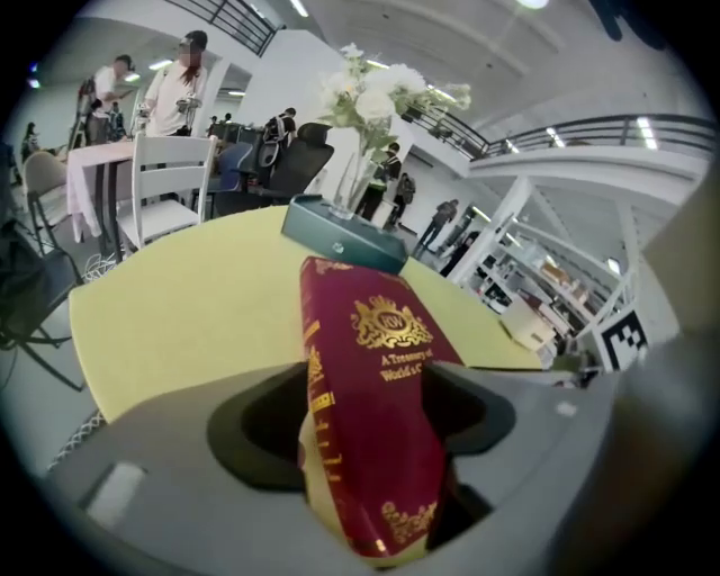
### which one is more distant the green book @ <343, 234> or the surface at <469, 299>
I'd go with the surface at <469, 299>.

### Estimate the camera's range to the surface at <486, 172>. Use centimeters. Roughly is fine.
Roughly 284 cm from the viewpoint.

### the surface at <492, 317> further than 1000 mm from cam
No

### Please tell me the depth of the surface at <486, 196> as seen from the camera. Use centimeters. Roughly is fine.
Roughly 440 cm.

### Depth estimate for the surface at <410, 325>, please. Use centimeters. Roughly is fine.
Roughly 20 cm from the viewpoint.

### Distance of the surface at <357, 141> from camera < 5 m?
Yes

